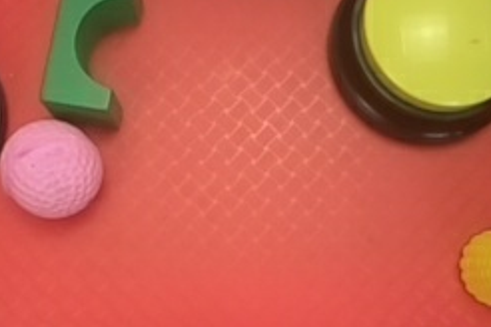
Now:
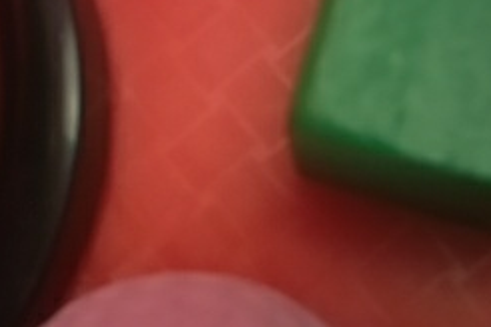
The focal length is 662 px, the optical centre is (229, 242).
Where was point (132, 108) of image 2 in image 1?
[15, 102]
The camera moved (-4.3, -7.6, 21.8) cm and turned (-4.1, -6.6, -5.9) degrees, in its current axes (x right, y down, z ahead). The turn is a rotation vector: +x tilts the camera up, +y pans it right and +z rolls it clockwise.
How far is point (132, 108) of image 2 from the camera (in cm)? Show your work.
Match in image 1: (15, 102)
Lens distortion: small
Corrected for the turn = (15, 102) rotated by (4.1, 6.6, 5.9) degrees = (111, 39)
Parallax in y = 39 - 108 = -69 px
Pixels from centre = 39 - 242 = -203 px
Depth = (focal length × move down - pixels from centre × move ahead) / parallax = (662 × (-7.6) - (-203) × 21.8) / (-69) = (-5031.2 - (-4425.4)) / (-69) = -605.8 / (-69) = 8.8 cm
